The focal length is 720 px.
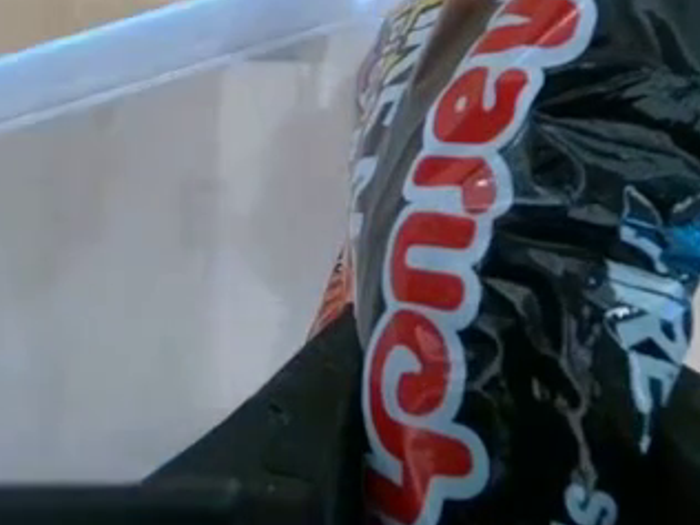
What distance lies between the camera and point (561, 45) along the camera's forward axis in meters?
0.070

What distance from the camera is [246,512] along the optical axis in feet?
0.128

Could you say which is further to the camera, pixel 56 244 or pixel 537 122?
pixel 56 244

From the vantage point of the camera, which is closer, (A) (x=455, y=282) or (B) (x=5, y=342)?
(A) (x=455, y=282)

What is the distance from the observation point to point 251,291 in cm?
22.4

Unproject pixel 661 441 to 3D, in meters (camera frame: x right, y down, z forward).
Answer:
(0.028, 0.016, 0.065)

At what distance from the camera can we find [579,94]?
0.225 ft

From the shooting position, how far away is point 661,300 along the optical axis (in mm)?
67

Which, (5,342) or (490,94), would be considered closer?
(490,94)

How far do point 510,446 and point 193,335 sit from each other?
171mm

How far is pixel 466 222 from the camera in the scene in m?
0.070

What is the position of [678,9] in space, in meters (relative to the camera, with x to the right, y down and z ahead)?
(0.032, -0.025, 0.068)

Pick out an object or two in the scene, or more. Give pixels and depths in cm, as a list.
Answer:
- dark noodle packet (552, 202): 6.7 cm

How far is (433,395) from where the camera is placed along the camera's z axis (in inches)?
2.71

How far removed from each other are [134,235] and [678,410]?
180mm

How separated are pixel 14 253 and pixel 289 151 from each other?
87 millimetres

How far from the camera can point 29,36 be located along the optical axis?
0.685 feet
